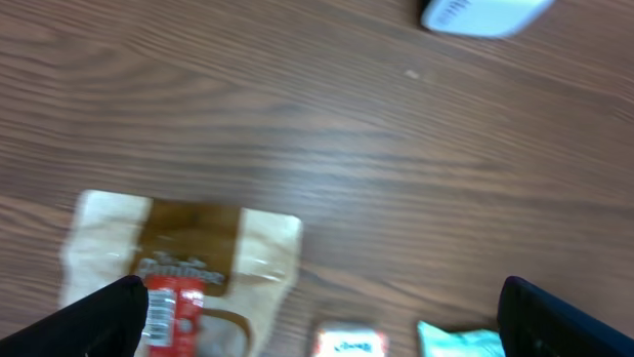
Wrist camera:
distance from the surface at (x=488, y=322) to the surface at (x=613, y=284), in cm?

~13.7 centimetres

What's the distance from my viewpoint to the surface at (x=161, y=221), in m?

~0.235 metres

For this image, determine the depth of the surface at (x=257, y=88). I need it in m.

~0.263 metres

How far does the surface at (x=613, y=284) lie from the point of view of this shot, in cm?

~31.1 centimetres

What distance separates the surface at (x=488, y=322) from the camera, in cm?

~28.5 centimetres

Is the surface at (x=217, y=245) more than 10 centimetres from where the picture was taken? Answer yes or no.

Yes

